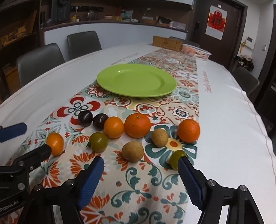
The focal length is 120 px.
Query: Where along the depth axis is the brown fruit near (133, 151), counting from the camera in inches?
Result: 5.7
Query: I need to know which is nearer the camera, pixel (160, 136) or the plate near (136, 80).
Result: pixel (160, 136)
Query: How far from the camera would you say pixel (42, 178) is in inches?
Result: 4.5
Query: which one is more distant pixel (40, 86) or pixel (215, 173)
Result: pixel (40, 86)
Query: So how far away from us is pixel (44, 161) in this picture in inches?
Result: 5.4
